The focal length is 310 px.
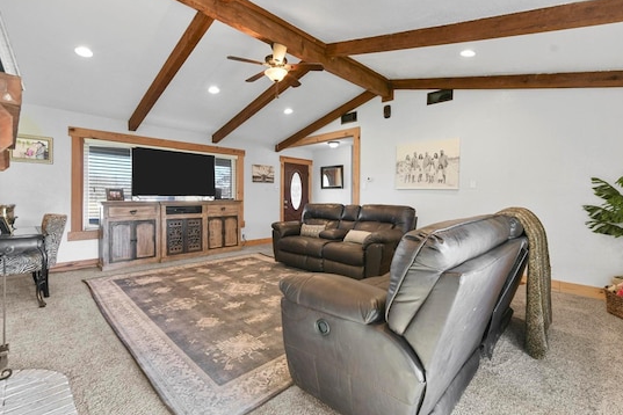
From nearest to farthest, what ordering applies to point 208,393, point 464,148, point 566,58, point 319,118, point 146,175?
point 208,393, point 566,58, point 464,148, point 146,175, point 319,118

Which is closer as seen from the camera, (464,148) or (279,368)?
(279,368)

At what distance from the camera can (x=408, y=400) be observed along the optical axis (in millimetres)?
1259

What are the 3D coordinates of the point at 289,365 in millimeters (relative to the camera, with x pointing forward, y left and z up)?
(1748, 119, -869)

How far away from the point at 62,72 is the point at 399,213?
4.65 m

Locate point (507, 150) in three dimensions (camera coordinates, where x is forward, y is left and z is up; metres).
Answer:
(4.13, -2.63, 0.77)

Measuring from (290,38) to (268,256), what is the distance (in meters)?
3.45

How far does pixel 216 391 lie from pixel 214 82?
411 cm

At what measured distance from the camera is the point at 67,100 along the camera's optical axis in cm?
441

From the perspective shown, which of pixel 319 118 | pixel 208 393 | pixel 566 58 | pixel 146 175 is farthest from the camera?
pixel 319 118

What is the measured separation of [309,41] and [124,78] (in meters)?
2.48

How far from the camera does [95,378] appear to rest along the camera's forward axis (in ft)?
6.34

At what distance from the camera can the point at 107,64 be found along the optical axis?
12.5 ft

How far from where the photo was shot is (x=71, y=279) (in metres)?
4.13

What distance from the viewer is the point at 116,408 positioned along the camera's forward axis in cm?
166

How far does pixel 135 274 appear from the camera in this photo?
434 cm

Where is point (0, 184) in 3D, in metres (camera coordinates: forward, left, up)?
(4.20, 4.12, 0.30)

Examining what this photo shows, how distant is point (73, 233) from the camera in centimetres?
478

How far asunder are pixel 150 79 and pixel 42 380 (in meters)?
3.66

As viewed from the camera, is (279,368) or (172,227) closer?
(279,368)

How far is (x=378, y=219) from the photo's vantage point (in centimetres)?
447

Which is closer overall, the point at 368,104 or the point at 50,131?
the point at 50,131

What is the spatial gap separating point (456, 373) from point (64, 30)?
14.8ft
